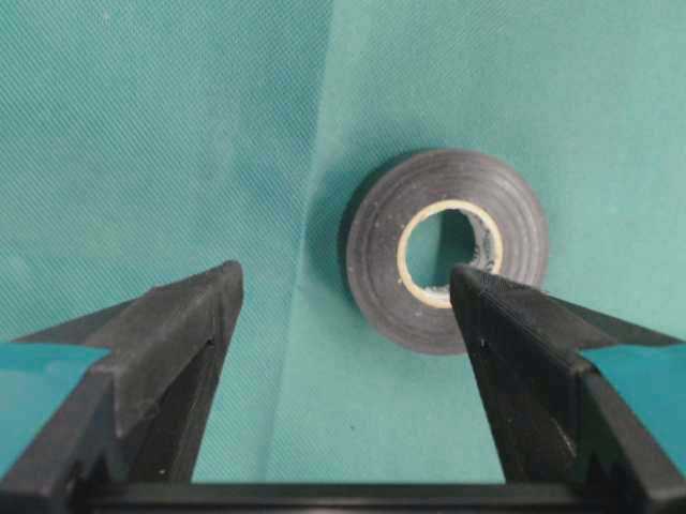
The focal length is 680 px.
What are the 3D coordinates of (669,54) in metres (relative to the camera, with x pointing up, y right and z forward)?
(0.073, 0.124, 0.249)

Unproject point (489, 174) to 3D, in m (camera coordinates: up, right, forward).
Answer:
(0.026, 0.053, 0.229)

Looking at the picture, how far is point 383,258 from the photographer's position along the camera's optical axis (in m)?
0.226

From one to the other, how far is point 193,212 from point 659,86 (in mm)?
176

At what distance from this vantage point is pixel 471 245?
249 mm

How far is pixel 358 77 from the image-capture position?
23.1cm

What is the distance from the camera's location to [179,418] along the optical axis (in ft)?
0.435

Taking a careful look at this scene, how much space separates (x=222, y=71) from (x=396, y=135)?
62 millimetres

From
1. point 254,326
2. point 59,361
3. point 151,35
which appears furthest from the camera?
point 254,326

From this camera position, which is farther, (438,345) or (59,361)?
(438,345)

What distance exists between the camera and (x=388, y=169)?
22.5 centimetres

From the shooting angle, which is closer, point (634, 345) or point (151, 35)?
point (634, 345)

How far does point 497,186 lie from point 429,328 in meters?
0.053

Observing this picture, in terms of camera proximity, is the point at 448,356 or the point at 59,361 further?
the point at 448,356

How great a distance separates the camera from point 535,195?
0.235 metres

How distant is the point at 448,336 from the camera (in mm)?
235

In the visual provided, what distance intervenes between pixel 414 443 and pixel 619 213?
0.381 ft

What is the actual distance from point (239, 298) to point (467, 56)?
12.8 cm

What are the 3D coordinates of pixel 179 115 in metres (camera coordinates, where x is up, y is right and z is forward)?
(0.045, -0.049, 0.222)

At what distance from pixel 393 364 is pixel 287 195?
74 millimetres

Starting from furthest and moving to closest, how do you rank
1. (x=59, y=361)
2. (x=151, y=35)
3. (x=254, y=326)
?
1. (x=254, y=326)
2. (x=151, y=35)
3. (x=59, y=361)

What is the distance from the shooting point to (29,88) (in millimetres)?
212

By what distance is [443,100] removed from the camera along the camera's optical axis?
0.237m
